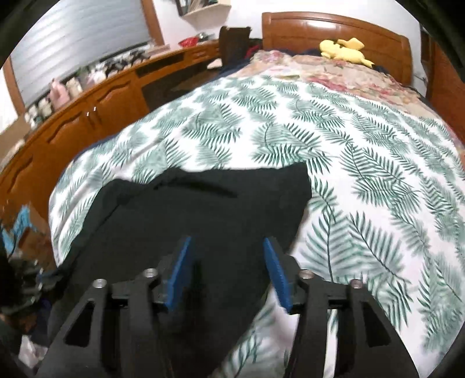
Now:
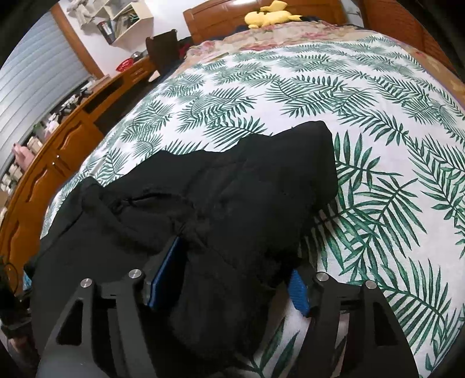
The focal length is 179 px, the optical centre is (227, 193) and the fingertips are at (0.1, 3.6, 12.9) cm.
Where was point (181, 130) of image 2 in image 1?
[255, 159]
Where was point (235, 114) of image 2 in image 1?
[312, 170]
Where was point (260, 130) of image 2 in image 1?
[333, 204]
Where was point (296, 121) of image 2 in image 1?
[361, 206]
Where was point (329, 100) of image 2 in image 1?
[388, 193]
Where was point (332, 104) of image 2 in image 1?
[389, 199]
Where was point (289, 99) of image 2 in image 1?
[359, 176]
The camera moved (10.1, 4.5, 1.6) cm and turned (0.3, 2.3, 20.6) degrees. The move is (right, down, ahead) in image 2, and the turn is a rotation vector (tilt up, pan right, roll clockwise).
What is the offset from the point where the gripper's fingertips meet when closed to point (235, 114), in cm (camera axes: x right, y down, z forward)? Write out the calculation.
In image 1: (312, 170)
Lens distortion: too large to triangulate
Depth by eye ≈ 27.9 cm
Right of the camera ≈ 1.4 cm
Down from the camera ≈ -13.2 cm
Offset = (right, down, depth) − fingertips = (1.4, -13.2, 27.9) − (0.1, 3.6, 12.9) = (1.3, -16.8, 15.0) cm
Between the fingers? no
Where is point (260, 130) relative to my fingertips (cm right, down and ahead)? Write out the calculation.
In image 1: (333, 204)
Lens distortion: too large to triangulate
Depth by eye ≈ 22.8 cm
Right of the camera ≈ 4.5 cm
Down from the camera ≈ -8.4 cm
Offset = (right, down, depth) − fingertips = (4.5, -8.4, 22.8) − (0.1, 3.6, 12.9) = (4.4, -12.0, 9.9) cm
Between the fingers? no
